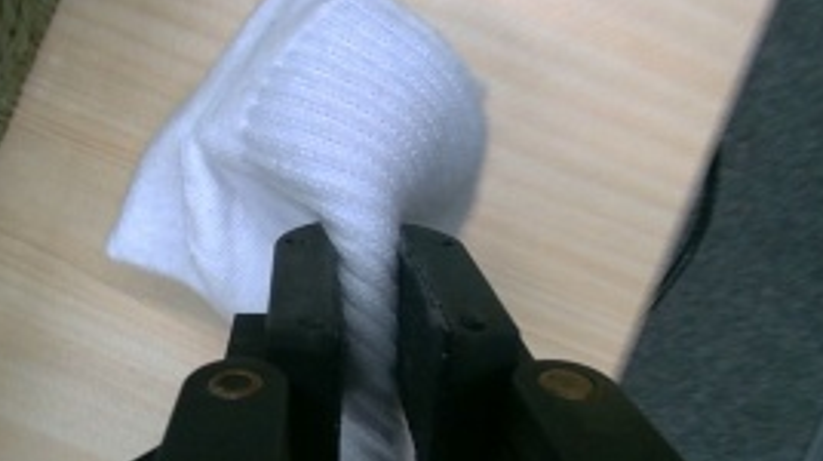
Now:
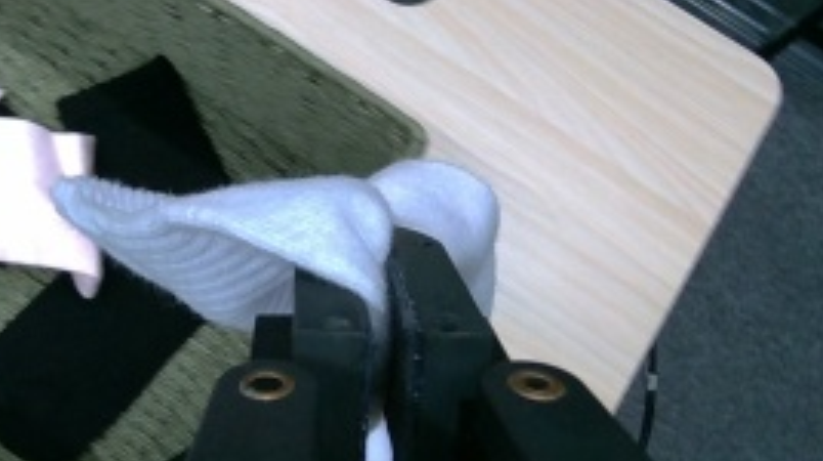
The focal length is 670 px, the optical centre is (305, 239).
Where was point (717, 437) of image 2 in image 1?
[800, 172]
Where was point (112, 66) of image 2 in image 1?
out of view
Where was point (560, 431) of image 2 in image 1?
on the gripper
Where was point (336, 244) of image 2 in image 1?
moved
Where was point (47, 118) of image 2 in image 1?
out of view
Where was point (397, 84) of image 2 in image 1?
out of view
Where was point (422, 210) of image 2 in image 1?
moved
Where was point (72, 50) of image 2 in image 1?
out of view
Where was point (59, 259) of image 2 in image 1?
out of view
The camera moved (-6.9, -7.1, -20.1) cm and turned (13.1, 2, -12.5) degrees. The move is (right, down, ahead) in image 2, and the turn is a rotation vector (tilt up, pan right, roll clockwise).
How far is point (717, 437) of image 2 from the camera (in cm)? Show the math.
Match in image 1: (800, 172)
Lens distortion: small
With the camera's turn undone = (800, 172) rotated by (-13.1, -2, 12.5) degrees = (761, 431)
Disparity in x = 761 - 717 = 44 px
Pixels from centre = 761 - 305 = 456 px
Depth = (focal length × move right - pixels from centre × move ahead) / disparity = (670 × (-6.9) - 456 × (-20.1)) / 44 = (-4623 - (-9165.6)) / 44 = 4542.6 / 44 = 103.2 cm
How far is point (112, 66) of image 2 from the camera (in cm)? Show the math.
Match in image 1: out of view, so can't triangulate
Depth ≈ 40.7 cm
